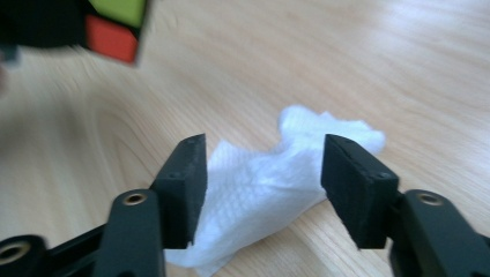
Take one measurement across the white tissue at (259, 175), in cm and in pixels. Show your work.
Physical size ≈ 5.9 cm
Edge pixels: (239, 147), (292, 221)
Size in pixels = √((292 − 239)² + (221 − 147)²) = 91 px
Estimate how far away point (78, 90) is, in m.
0.228
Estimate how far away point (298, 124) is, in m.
0.175
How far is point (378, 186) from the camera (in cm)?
6.8
